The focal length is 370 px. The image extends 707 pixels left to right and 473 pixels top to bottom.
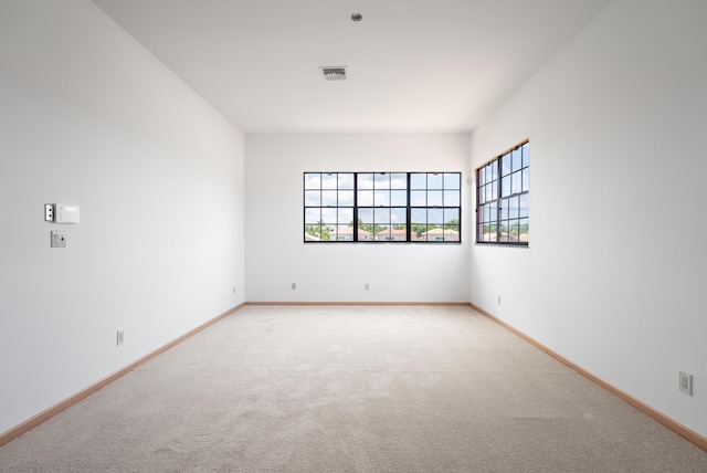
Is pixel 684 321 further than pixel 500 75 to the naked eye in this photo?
No

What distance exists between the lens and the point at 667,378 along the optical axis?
2301 millimetres

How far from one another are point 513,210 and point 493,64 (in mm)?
1827

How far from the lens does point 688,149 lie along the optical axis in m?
2.15

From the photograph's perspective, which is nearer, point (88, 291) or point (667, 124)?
point (667, 124)

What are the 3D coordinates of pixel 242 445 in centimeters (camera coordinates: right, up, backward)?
(-61, -115, -204)

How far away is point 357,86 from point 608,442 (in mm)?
3897

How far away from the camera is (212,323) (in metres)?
5.01

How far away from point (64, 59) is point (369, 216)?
4.59m

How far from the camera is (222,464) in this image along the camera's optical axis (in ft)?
6.14

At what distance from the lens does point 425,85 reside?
430 centimetres

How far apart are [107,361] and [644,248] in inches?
159

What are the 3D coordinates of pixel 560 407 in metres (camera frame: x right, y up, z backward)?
(1.39, -1.15, -2.50)

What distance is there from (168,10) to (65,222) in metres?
1.77

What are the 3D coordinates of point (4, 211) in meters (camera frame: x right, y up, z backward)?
(-1.99, 0.14, -2.12)

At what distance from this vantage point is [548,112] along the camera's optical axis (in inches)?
148

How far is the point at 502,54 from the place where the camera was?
11.7 ft

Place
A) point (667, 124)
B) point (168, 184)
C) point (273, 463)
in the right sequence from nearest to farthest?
point (273, 463) → point (667, 124) → point (168, 184)

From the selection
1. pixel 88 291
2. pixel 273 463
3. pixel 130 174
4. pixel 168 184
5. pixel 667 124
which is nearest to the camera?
pixel 273 463

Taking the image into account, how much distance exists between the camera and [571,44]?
3.30m

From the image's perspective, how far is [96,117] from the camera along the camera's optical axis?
9.39 feet

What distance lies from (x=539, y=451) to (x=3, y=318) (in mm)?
3055
